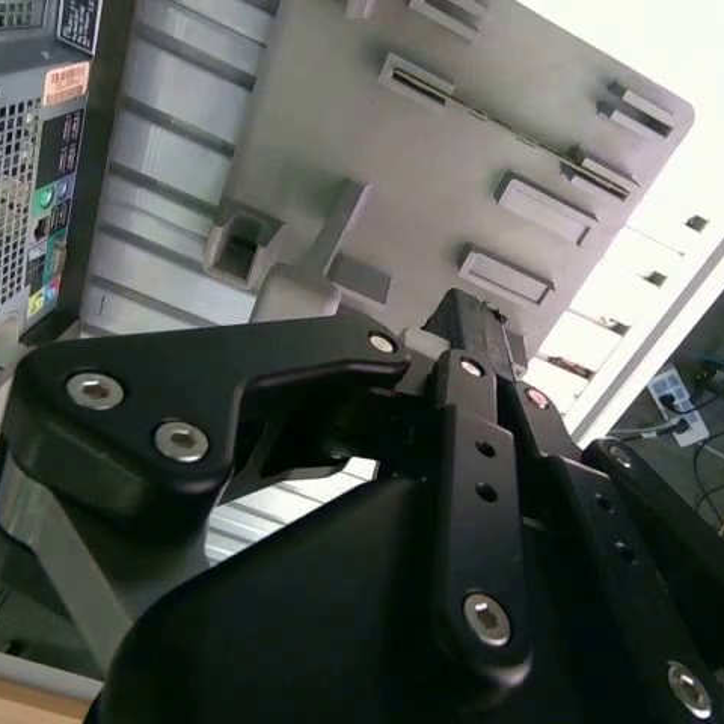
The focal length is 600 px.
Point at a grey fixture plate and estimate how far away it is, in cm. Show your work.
Pixel: (328, 127)
Edges: (267, 55), (603, 252)
Size in pixels = sqrt((603 - 267)**2 + (252 - 55)**2) = 389 px
Physical size ~ 21.5 cm
Depth = focal length * physical size / size in pixels = 600 * 21.5 / 389 = 33.2 cm
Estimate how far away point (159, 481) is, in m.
0.066
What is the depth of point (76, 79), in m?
0.292
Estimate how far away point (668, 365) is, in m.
1.355
